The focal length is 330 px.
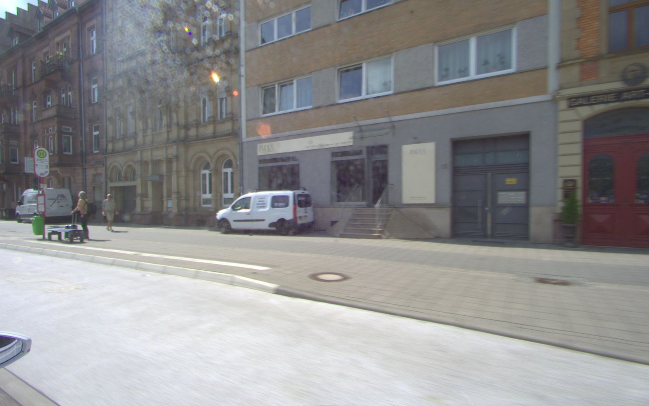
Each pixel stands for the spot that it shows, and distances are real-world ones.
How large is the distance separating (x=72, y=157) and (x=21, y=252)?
19819 millimetres

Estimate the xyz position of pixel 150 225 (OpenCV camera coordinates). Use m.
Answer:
(-10.78, 0.95, 20.55)

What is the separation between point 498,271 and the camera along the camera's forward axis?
22.3 feet

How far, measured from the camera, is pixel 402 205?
13.1m

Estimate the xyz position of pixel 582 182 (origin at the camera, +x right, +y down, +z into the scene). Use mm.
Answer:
(7804, -765, 10056)

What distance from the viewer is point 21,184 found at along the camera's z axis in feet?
105

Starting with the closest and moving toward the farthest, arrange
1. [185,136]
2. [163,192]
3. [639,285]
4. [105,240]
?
1. [639,285]
2. [105,240]
3. [185,136]
4. [163,192]

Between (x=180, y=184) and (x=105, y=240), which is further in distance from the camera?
(x=180, y=184)

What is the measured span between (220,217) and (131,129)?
534 inches

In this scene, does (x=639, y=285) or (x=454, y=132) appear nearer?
(x=639, y=285)

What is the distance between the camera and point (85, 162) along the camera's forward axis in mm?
25873

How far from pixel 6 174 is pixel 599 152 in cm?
4391

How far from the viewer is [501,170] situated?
11835mm

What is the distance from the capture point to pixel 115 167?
24274 millimetres

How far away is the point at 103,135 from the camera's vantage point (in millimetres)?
24662

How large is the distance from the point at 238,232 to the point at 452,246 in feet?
29.6

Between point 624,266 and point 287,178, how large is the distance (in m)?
18.7

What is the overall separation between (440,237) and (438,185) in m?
1.87

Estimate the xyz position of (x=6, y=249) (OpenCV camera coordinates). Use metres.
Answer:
(-10.60, 1.28, 11.05)

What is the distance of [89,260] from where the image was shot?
27.6 feet

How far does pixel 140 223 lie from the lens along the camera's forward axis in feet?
71.6

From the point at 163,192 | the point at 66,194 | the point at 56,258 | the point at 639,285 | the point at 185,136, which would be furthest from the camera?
the point at 66,194

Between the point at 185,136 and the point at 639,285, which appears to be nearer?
the point at 639,285
